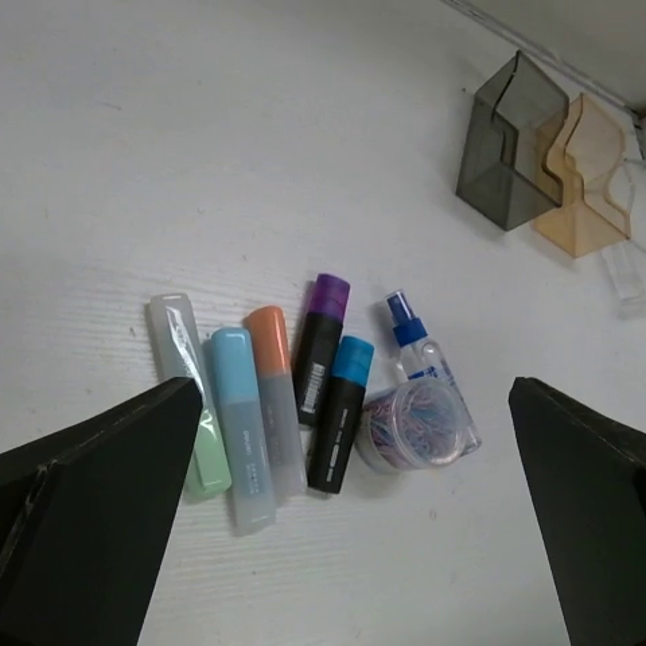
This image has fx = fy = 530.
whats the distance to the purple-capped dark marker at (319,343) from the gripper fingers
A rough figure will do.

roughly 21 cm

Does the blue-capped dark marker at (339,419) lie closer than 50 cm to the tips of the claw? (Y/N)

Y.

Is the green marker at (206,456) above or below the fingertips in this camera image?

The green marker at (206,456) appears below the fingertips in the camera image.

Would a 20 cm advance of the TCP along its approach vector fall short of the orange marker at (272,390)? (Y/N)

N.

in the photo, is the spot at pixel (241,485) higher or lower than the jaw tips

The spot at pixel (241,485) is lower in the photo.

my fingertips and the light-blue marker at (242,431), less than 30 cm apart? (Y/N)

Y.

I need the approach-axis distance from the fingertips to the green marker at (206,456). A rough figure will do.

5 cm ahead.

